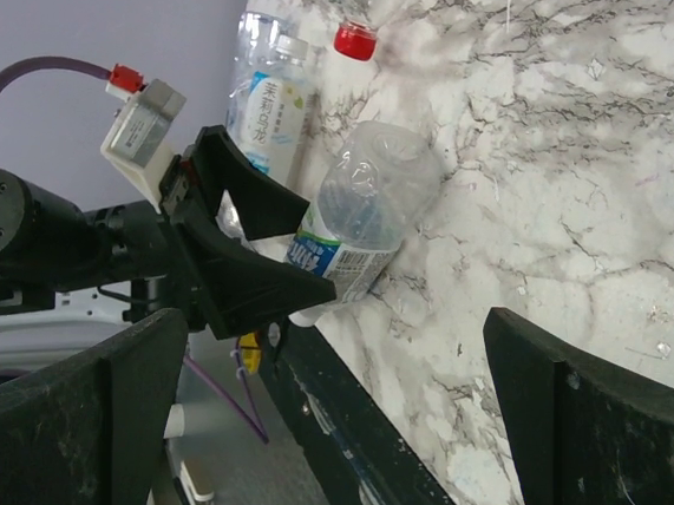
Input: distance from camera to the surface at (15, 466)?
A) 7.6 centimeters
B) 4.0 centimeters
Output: A
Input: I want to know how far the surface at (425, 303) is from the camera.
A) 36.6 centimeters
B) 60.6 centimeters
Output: A
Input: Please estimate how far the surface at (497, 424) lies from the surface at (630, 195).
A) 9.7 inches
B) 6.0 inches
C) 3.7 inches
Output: B
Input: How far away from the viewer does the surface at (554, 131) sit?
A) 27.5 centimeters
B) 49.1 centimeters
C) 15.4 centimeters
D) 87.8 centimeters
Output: A
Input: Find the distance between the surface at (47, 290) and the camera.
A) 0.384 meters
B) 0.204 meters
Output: A
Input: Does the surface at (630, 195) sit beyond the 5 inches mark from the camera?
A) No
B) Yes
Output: B
